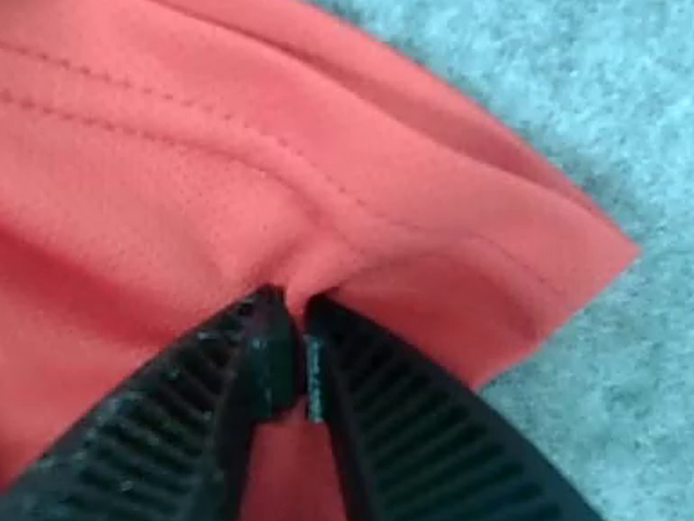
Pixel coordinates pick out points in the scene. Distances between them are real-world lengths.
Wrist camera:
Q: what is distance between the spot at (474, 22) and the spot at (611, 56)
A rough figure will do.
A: 2 centimeters
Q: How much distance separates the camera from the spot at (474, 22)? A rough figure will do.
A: 10 centimeters
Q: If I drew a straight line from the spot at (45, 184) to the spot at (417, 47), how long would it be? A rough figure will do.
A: 5 centimeters
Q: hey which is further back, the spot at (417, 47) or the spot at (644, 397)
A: the spot at (644, 397)
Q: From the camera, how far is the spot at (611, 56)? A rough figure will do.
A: 10 centimeters
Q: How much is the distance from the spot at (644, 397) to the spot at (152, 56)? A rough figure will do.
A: 9 centimeters
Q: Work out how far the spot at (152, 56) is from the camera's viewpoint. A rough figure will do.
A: 10 centimeters
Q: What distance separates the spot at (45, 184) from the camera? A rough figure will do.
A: 11 centimeters
